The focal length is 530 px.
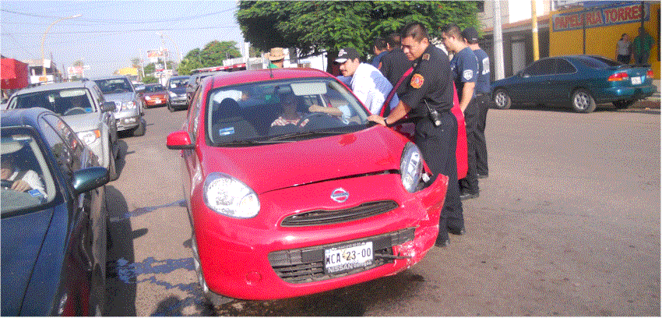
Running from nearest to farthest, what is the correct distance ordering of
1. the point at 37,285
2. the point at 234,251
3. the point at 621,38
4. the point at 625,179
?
the point at 37,285 → the point at 234,251 → the point at 625,179 → the point at 621,38

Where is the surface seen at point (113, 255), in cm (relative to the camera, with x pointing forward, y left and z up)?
(474, 194, -86)

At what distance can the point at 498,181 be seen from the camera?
21.0 ft

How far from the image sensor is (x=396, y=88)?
4.69 metres

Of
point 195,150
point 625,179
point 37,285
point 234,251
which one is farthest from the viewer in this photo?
point 625,179

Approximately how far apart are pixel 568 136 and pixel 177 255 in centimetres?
708

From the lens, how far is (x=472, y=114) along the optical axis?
18.1ft

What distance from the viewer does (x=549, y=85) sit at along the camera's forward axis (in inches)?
495

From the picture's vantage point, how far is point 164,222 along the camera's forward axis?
573cm

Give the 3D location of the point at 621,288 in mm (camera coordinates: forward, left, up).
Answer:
(3375, -1843, -822)

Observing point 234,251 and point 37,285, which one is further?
point 234,251

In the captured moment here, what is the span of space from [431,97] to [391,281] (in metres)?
1.45

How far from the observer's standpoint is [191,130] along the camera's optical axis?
14.9ft

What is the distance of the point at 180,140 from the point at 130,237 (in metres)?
1.74

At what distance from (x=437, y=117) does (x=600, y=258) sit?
157 cm

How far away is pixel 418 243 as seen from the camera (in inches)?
132

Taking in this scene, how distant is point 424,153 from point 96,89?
26.9ft

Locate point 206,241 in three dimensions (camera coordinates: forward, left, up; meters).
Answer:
(3.12, 0.73, -0.48)

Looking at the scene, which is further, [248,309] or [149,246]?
[149,246]

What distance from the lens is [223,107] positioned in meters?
4.38

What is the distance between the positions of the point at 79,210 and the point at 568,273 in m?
3.18

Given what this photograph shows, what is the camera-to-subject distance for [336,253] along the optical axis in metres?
3.05

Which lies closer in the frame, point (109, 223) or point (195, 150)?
point (195, 150)
